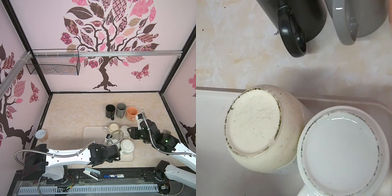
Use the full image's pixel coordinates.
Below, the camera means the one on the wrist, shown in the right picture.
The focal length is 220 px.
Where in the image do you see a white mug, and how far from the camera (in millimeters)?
[342, 155], 187 millimeters

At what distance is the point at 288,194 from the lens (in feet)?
0.91

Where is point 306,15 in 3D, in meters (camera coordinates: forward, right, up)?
(0.299, 0.017, 0.104)

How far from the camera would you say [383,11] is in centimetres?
28.6

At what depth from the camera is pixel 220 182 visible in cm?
32.3

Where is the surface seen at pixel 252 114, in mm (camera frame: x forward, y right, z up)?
(225, -43, -16)

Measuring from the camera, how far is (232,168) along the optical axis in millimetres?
322

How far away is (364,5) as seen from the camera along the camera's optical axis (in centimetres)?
25.4

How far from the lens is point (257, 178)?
0.30m

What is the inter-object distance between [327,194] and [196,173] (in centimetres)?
24.5

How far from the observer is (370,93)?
0.28 m

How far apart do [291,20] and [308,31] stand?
4.9cm

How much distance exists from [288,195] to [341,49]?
0.20 m

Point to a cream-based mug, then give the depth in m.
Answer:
(254, 124), 0.220 m

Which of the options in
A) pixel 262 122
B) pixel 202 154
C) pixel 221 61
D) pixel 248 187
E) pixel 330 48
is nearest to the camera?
pixel 262 122

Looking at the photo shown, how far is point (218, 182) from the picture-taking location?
1.063 ft

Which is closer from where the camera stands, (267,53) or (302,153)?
(302,153)

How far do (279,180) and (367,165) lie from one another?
0.479 ft

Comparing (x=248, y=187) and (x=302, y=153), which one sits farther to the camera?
(x=248, y=187)
